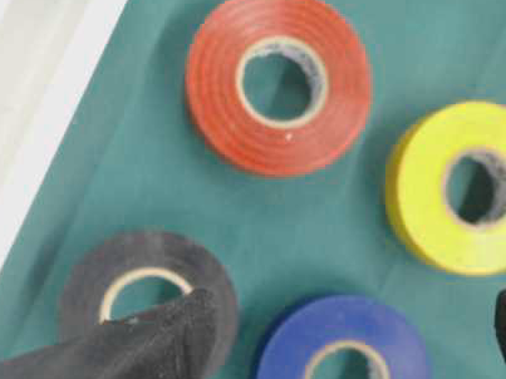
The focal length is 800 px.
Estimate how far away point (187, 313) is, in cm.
14.4
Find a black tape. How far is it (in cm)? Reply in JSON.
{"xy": [127, 252], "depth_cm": 30.4}
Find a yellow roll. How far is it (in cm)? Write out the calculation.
Pixel: (481, 131)
Edges: (470, 102), (470, 275)
Apparent size = 275 - 102 = 173 px
Real size ~ 7.4 cm
Distance from the camera = focal length * real size / apparent size = 800 * 7.4 / 173 = 34.2 cm
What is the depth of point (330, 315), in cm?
32.9
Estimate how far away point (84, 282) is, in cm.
30.0
